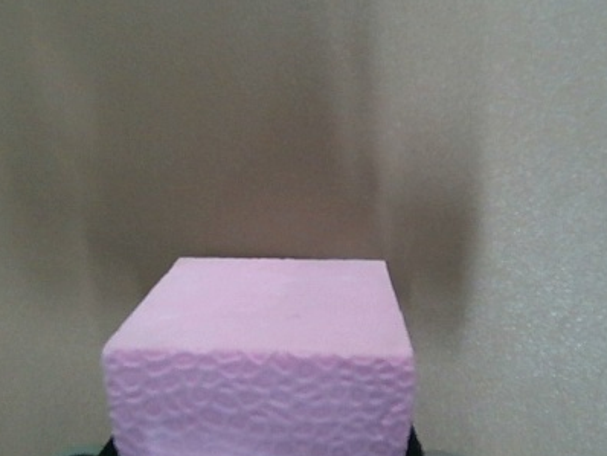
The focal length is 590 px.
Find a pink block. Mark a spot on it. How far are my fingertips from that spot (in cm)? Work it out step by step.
Where the fingertips would meet: pixel (274, 437), depth ≈ 16.4 cm
Pink block: pixel (261, 374), depth ≈ 11.1 cm
Forward = object depth - fingertip depth = 11.1 - 16.4 = -5.3 cm
Right of the fingertips ≈ 0.1 cm
Down from the fingertips ≈ -3.2 cm
Total distance = √(forward² + right² + down²) = √((-5.3)² + 0.1² + (-3.2)²) = 6.2 cm
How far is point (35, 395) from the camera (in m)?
0.19
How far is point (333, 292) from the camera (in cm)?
14.2
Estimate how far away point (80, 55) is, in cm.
16.4
